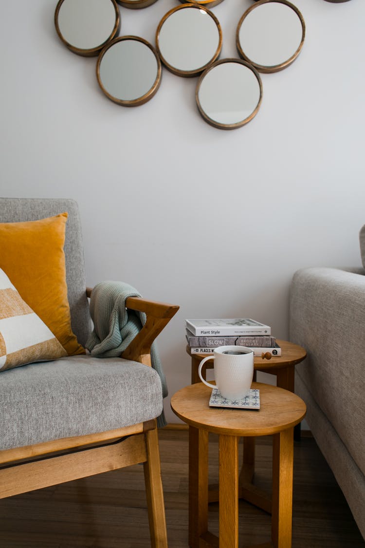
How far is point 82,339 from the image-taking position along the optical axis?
1.31m

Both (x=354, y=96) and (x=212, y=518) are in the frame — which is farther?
(x=354, y=96)

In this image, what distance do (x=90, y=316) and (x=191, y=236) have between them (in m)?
0.48

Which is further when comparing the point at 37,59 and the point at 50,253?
the point at 37,59

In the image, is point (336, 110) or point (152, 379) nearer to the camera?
point (152, 379)

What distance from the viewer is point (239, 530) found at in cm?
100

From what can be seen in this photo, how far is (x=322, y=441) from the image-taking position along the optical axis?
1.06 meters

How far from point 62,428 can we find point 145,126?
114 cm

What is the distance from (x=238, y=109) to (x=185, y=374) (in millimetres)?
987

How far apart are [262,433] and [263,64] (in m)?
1.27

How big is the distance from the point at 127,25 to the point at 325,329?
1271 mm

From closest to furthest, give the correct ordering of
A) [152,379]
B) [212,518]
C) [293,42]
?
1. [152,379]
2. [212,518]
3. [293,42]

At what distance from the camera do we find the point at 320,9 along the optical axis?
1476mm

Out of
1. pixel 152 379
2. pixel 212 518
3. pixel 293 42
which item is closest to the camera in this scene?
pixel 152 379

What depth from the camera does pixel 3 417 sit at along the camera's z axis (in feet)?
2.40

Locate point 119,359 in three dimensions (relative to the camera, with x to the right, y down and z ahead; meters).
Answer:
(-0.15, 0.20, 1.02)

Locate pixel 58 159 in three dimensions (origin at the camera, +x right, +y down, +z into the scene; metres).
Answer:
(-0.47, -0.43, 1.59)

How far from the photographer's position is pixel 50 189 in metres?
1.60

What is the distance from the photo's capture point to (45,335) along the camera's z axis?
1.03 metres

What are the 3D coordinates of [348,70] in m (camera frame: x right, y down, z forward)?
(0.58, -0.72, 1.49)

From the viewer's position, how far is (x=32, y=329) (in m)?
1.00

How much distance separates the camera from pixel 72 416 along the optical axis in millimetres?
782

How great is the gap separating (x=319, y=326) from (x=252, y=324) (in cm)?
19
